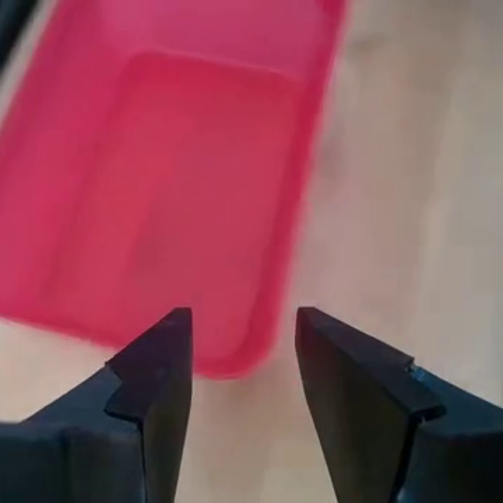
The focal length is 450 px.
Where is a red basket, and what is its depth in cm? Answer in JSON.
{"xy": [154, 166], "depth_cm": 24.2}
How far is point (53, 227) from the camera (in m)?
0.23
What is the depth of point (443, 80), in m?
0.25
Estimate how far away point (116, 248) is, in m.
0.23
